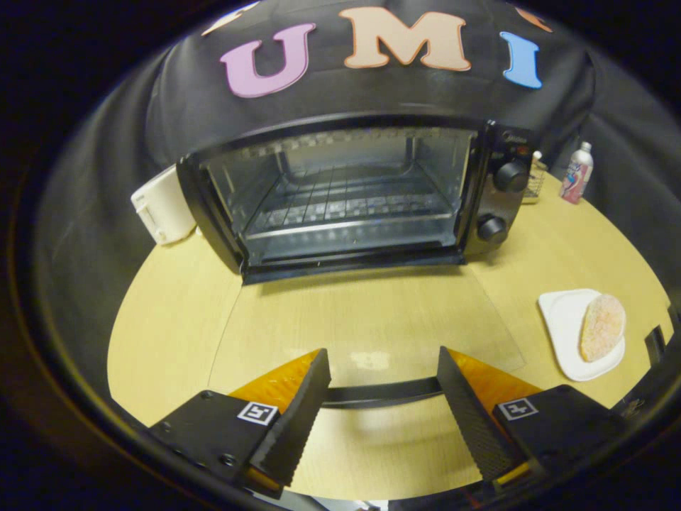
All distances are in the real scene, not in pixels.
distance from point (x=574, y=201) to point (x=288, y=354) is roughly 66.3 centimetres
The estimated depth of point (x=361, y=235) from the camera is 25.7 centimetres.
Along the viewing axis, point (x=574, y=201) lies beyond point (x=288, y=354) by 10.6 centimetres.
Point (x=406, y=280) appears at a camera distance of 25.8 centimetres.
